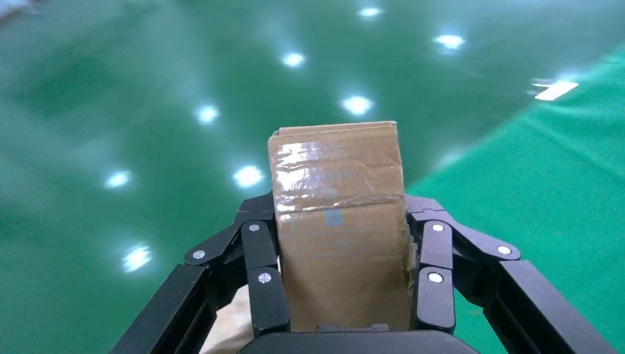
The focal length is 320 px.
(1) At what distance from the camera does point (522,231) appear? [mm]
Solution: 541 mm
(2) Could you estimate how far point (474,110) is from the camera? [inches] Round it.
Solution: 27 in
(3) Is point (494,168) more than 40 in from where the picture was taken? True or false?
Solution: false
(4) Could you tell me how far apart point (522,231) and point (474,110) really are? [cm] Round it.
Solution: 28 cm
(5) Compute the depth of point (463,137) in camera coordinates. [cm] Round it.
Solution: 66 cm
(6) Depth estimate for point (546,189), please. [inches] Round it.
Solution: 22 in
